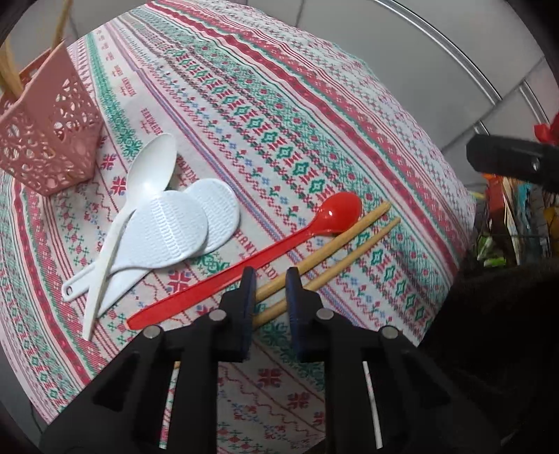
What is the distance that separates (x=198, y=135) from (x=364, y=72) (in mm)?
217

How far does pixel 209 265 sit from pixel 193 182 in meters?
0.05

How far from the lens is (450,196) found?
17.2 cm

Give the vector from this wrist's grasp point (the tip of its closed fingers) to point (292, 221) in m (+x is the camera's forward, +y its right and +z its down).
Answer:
(0.005, 0.014, -0.035)

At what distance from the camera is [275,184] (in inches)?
5.53

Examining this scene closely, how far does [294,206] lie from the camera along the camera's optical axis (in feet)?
0.45

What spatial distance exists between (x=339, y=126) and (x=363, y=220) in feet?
0.27

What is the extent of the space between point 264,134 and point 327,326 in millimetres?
132

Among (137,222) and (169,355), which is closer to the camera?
(169,355)

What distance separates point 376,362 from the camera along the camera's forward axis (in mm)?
57

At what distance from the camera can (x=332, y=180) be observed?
0.15 metres

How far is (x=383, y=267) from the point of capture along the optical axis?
0.452 feet

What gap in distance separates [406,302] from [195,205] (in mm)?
167

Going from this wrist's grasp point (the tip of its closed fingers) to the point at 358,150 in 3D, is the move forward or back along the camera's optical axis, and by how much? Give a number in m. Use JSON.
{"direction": "forward", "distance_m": 0.031}

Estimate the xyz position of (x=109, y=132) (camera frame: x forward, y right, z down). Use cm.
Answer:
(13.0, -13.4, -7.4)

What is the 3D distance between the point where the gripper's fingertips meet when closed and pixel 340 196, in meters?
0.07

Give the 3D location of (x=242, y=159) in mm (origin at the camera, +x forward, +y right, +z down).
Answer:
(141, -19, -43)

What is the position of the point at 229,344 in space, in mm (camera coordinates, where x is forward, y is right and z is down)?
(66, -15, 43)

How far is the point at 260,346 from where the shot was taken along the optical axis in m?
0.11

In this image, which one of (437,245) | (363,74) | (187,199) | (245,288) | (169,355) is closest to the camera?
(169,355)

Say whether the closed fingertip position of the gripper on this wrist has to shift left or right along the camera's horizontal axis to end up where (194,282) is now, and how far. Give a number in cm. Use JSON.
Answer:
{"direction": "left", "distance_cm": 4.4}

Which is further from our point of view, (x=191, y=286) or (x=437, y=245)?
(x=437, y=245)

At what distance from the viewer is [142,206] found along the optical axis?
11.2 cm

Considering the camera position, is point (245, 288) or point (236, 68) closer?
point (245, 288)

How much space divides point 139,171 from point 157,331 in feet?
0.33

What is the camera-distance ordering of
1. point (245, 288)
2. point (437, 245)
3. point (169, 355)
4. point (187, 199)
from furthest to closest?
point (437, 245) → point (187, 199) → point (245, 288) → point (169, 355)

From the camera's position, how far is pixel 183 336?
0.07 meters
